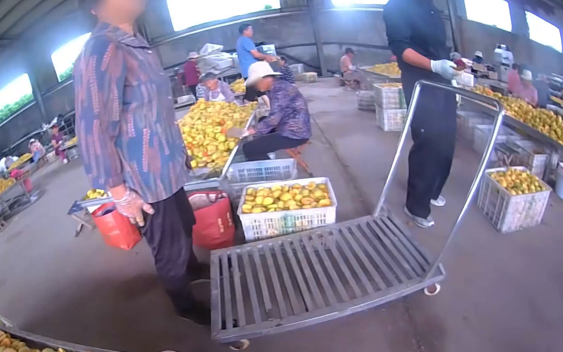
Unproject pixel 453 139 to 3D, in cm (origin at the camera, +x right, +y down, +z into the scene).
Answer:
(114.6, -29.1, 162.0)

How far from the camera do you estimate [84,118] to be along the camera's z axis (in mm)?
623

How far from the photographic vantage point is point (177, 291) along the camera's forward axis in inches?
41.64

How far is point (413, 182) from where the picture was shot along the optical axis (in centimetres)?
178.9

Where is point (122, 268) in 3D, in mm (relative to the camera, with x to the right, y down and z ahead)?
(-1088, 611, 1638)

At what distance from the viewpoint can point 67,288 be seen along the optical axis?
4.673 ft

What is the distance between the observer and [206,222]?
1.68 m

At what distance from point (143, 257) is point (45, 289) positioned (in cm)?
85.8

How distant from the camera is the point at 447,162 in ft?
5.51

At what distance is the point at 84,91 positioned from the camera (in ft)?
1.99

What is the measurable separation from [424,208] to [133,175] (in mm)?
1774

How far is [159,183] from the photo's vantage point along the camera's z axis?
0.85m

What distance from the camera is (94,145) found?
0.64m

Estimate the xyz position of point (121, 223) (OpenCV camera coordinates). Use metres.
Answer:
(-1.152, 0.313, 1.778)

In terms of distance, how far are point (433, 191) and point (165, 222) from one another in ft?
5.54
